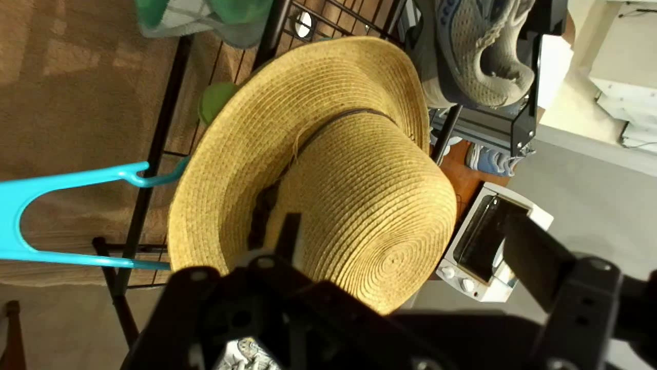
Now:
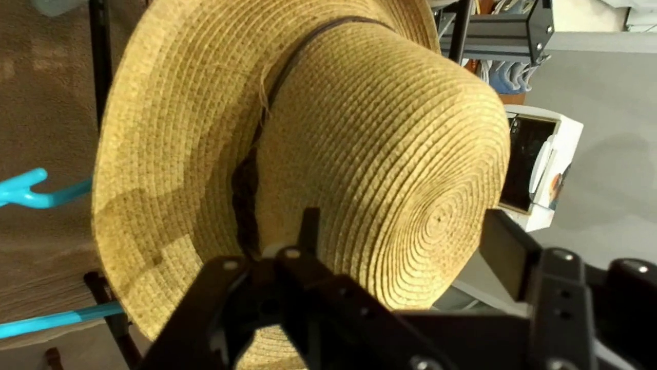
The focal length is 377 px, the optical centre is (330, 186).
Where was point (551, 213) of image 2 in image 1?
[509, 289]
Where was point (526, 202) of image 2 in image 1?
[488, 273]
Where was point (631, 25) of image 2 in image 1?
[626, 138]
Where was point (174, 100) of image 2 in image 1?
[237, 137]
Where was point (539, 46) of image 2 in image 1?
[519, 144]
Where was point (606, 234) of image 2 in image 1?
hidden
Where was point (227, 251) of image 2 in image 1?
[237, 246]
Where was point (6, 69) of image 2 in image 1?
[93, 60]
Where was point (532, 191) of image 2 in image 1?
[495, 265]
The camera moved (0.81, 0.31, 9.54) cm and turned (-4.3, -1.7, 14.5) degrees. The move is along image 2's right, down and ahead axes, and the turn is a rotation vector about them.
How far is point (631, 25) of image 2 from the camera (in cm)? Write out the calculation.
Same point in image 1: (626, 138)
Lens distortion: small
With the camera's turn undone = (626, 138) rotated by (4.3, 1.7, -14.5) degrees = (624, 30)
Disparity in x = 624 − 631 = -7 px, too small to triangulate
Estimated depth ≈ 378.7 cm
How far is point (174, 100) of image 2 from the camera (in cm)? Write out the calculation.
Same point in image 1: (237, 137)
Lens distortion: small
With the camera's turn undone = (237, 137) rotated by (4.3, 1.7, -14.5) degrees = (235, 132)
Disparity in x = 235 − 174 = 61 px
Pixels from centre = 235 − 330 = -95 px
Depth = (focal length × move right − pixels from centre × move ahead) / disparity = (377 × 0.81 − (-95) × 9.54) / 61 = (305.37 − (-906.3)) / 61 = 1211.67 / 61 = 19.9 cm
